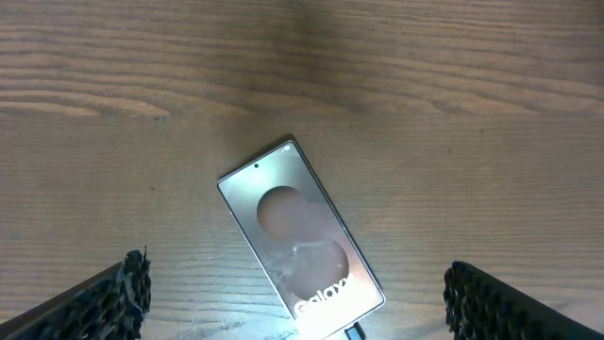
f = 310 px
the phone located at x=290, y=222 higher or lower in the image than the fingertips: Higher.
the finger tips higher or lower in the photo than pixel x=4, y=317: Higher.
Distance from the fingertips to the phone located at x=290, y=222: 6.6 inches.
